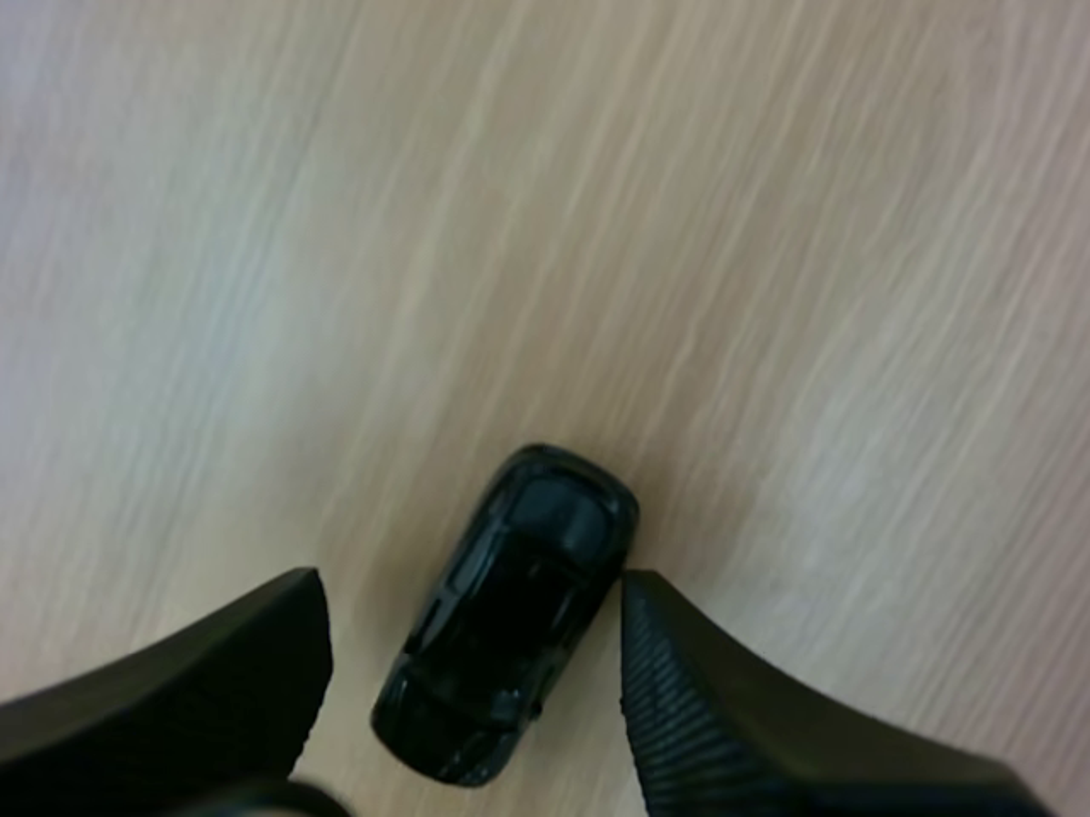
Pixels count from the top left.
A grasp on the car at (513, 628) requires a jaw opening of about 2.7 cm.
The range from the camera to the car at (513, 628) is 11.8 cm.
